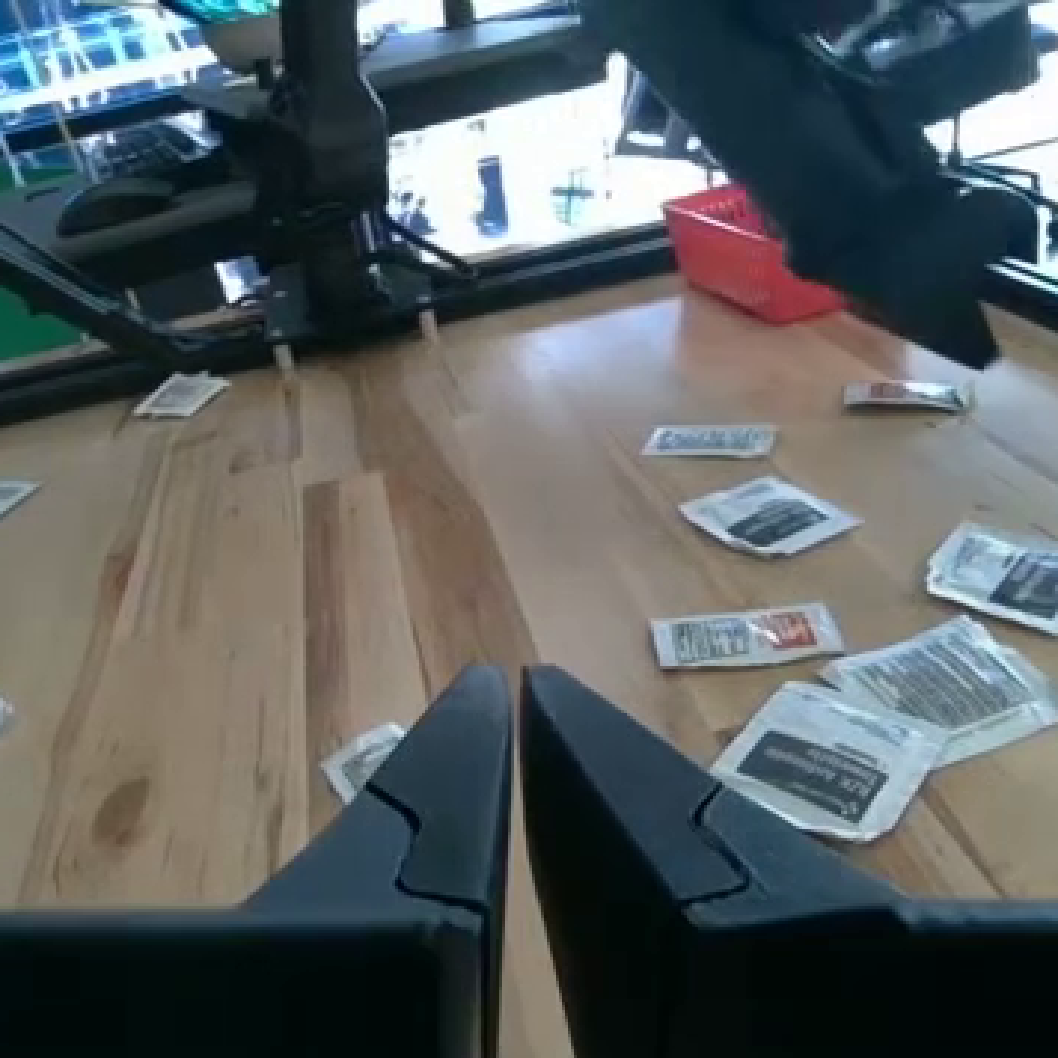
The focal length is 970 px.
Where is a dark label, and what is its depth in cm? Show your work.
Location: (792, 762)
Opposite edges: (757, 748), (871, 798)
Span in pixels = sqrt((871 - 757)**2 + (798 - 748)**2) = 124 px
Actual span ~ 3.4 cm
Depth = focal length * actual span / span in pixels = 970 * 3.4 / 124 = 26.6 cm
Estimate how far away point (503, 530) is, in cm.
44.0
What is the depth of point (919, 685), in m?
0.30
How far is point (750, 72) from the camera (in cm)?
35.1
